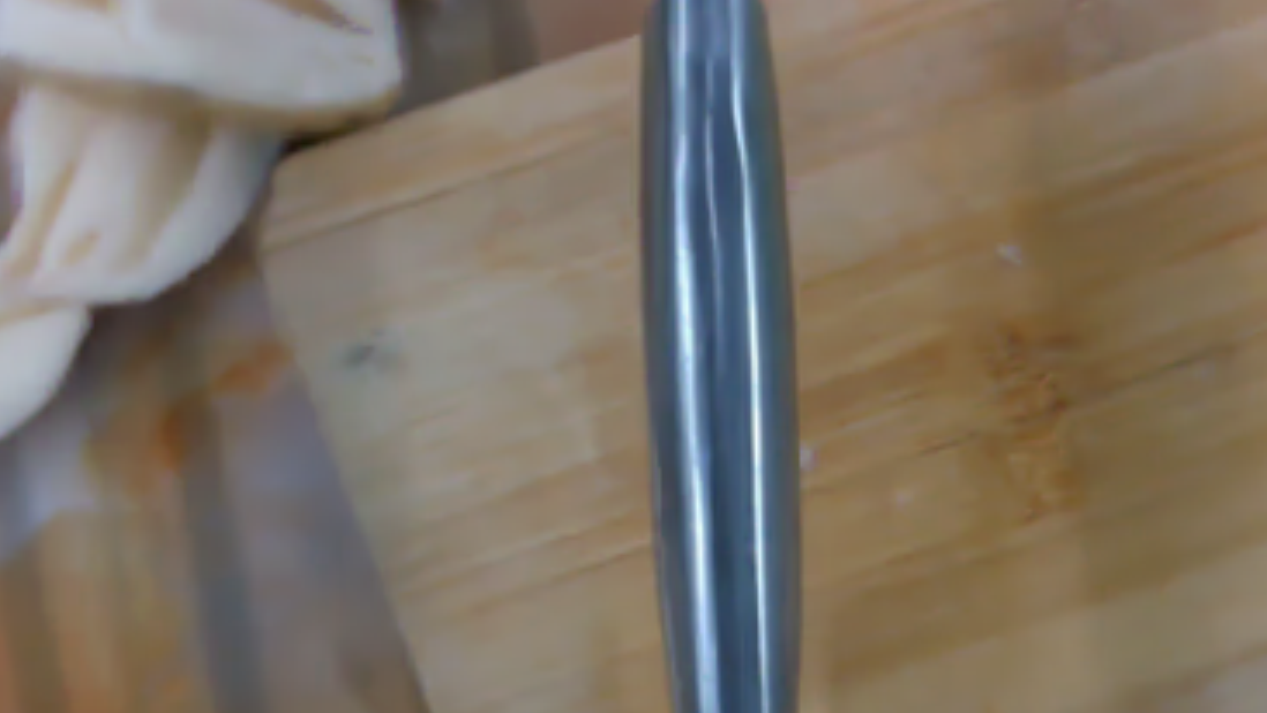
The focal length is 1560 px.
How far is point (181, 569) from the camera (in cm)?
33.2
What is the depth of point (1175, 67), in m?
0.318
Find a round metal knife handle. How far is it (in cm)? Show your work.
Pixel: (718, 226)
Opposite edges: (647, 397), (792, 391)
Span in the image = √((792 - 647)² + (397 - 391)²) = 145 px
Real span ≈ 1.5 cm
Distance from the camera = focal length × real span / span in the image = 1560 × 1.5 / 145 = 16.1 cm
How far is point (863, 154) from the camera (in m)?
0.317
